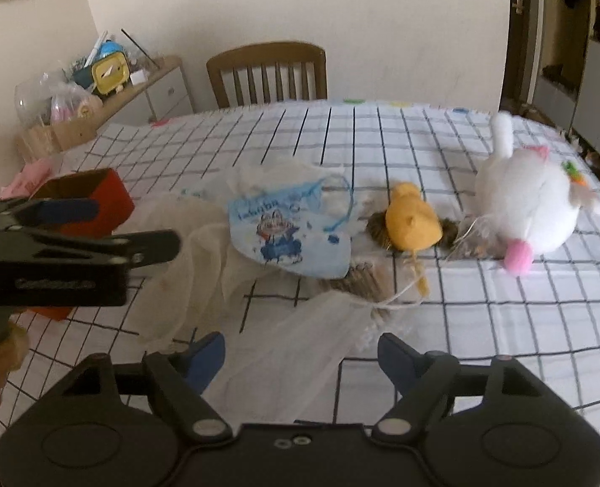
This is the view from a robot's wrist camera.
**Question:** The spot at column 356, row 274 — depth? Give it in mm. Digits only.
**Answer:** 226

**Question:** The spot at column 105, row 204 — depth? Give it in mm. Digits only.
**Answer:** 313

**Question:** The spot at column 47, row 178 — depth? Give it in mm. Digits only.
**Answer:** 528

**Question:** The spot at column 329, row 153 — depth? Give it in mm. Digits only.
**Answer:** 389

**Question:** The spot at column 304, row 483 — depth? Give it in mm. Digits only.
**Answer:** 40

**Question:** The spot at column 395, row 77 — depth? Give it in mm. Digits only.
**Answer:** 1044

